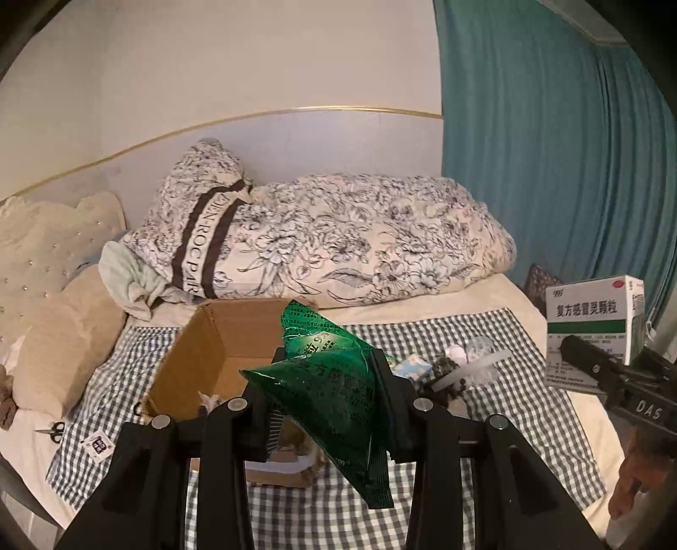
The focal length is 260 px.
which nearer the surface at <517, 400> or the surface at <507, 210>: surface at <517, 400>
the surface at <447, 375> to the surface at <327, 501> straight line (centimeters): 29.1
closer to viewer the surface at <440, 197> vs the surface at <327, 501>: surface at <327, 501>
distance the surface at <524, 302> to the surface at <487, 177> (centimeters): 95.2
the surface at <524, 302> depth (from camera) (centimeters): 62.4
camera range to the surface at <447, 375> (centimeters): 41.3
